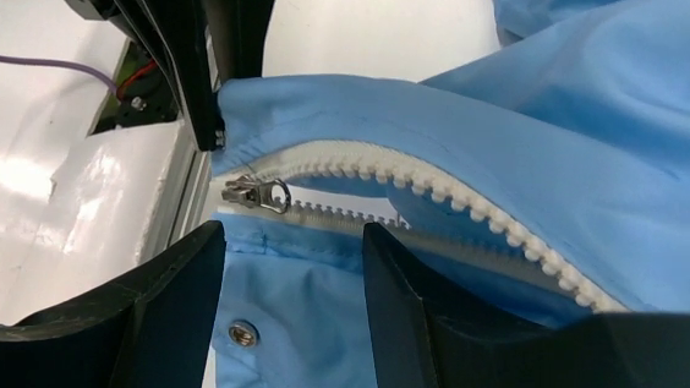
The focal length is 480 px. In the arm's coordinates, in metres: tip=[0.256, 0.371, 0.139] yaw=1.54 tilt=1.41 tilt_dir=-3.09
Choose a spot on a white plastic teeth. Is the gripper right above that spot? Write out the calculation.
White plastic teeth: pixel (317, 158)
Going straight down, the gripper lands at: (316, 250)
Gap right in the image ≈ 0.024 m
Gap up in the image ≈ 0.004 m
Image right, in the arm's axes = (cos(yaw), sin(yaw)) = (cos(1.54), sin(1.54)) = (0.031, 1.000)
Image up, in the arm's axes = (-sin(yaw), cos(yaw)) = (-1.000, 0.031)
Move = gap right × image right + gap up × image up = 0.024 × (0.031, 1.000) + 0.004 × (-1.000, 0.031) = (-0.003, 0.024) m
Target = tip + move = (0.256, 0.371) + (-0.003, 0.024) = (0.253, 0.395) m
Length of the move = √((-0.003)² + 0.024²) = 0.024 m
Lined up (within 0.02 m)? 0.024 ≥ 0.02, so no
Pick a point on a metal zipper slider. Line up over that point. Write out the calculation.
Metal zipper slider: pixel (248, 192)
Going straight down, the gripper lands at: (316, 250)
Gap right in the image ≈ -0.018 m
Gap up in the image ≈ 0.018 m
Image right, in the arm's axes = (cos(yaw), sin(yaw)) = (cos(1.54), sin(1.54)) = (0.031, 1.000)
Image up, in the arm's axes = (-sin(yaw), cos(yaw)) = (-1.000, 0.031)
Move = gap right × image right + gap up × image up = -0.018 × (0.031, 1.000) + 0.018 × (-1.000, 0.031) = (-0.019, -0.017) m
Target = tip + move = (0.256, 0.371) + (-0.019, -0.017) = (0.237, 0.354) m
Length of the move = √((-0.019)² + (-0.017)²) = 0.025 m
Lined up already (within 0.02 m)? 0.025 ≥ 0.02, so no
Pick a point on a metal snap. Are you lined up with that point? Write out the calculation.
Metal snap: pixel (244, 333)
Going straight down, the gripper lands at: (316, 250)
Gap right in the image ≈ -0.031 m
Gap up in the image ≈ -0.024 m
Image right, in the arm's axes = (cos(yaw), sin(yaw)) = (cos(1.54), sin(1.54)) = (0.031, 1.000)
Image up, in the arm's axes = (-sin(yaw), cos(yaw)) = (-1.000, 0.031)
Move = gap right × image right + gap up × image up = -0.031 × (0.031, 1.000) + (-0.024) × (-1.000, 0.031) = (0.023, -0.032) m
Target = tip + move = (0.256, 0.371) + (0.023, -0.032) = (0.279, 0.339) m
Length of the move = √(0.023² + (-0.032)²) = 0.039 m
Lined up (within 0.02 m)? 0.039 ≥ 0.02, so no
